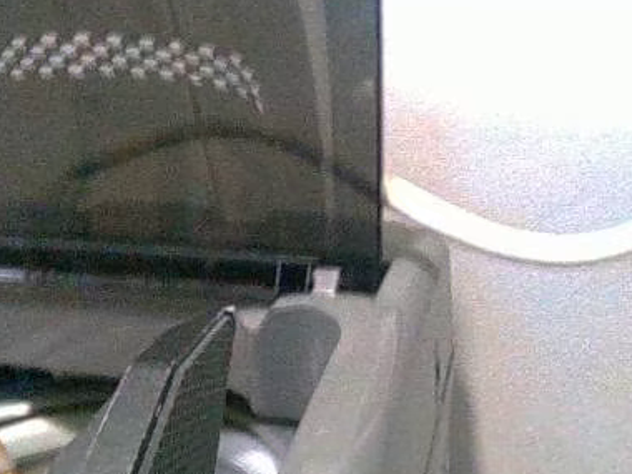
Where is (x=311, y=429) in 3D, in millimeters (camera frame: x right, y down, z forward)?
(-1, 82, 288)

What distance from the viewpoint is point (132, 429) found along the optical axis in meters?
0.08

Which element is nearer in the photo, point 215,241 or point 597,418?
point 215,241

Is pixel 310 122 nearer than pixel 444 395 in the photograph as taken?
Yes

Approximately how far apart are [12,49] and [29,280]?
0.16 m

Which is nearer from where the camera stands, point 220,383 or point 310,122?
point 220,383

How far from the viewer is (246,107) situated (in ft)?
1.41

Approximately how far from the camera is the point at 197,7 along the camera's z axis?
16.30 inches

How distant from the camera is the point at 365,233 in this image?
1.406 feet

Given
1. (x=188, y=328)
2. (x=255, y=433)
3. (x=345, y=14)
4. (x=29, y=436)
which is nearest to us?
(x=188, y=328)

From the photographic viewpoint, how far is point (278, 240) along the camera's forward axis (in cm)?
45.8

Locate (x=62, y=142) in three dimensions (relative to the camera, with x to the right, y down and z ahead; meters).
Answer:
(-0.178, -0.067, 0.489)

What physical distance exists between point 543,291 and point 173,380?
0.52 meters

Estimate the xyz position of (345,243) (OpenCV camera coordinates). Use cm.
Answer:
(1.9, 0.4, 43.6)

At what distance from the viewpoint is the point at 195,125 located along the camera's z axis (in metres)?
0.45

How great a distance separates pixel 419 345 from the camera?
389 millimetres

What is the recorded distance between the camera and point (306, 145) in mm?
423

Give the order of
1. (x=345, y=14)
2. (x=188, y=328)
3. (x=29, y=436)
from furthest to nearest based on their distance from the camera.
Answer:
(x=29, y=436)
(x=345, y=14)
(x=188, y=328)

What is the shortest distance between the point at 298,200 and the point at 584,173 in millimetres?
228

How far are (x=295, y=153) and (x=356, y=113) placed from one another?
5.0 cm

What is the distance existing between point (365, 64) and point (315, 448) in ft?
0.73

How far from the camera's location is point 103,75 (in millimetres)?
456

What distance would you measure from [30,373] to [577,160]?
47.2cm
